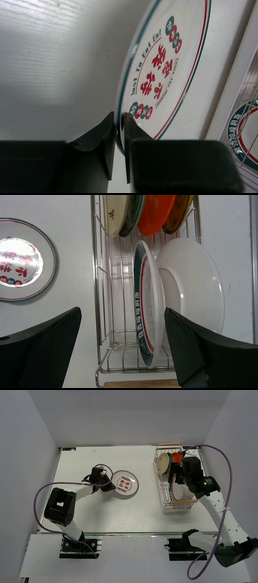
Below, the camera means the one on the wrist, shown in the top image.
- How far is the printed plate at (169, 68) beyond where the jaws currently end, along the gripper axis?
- Estimated 0.088 meters.
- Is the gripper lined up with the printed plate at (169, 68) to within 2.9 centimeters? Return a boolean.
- false
